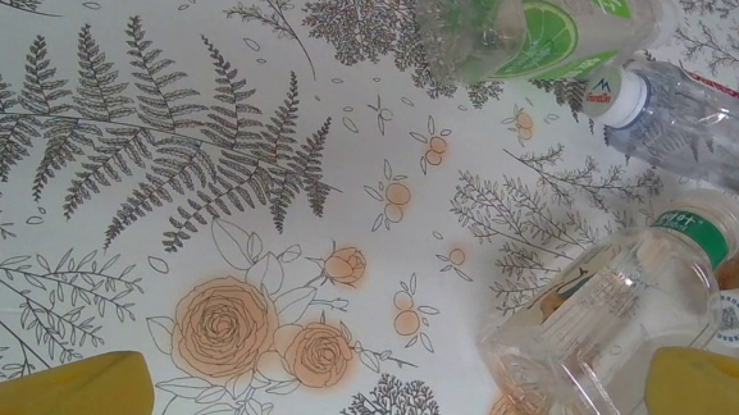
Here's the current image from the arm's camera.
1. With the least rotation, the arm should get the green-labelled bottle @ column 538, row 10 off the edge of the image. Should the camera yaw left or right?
left
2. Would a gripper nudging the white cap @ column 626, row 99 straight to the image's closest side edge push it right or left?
right
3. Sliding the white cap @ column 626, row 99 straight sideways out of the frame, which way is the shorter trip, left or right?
right
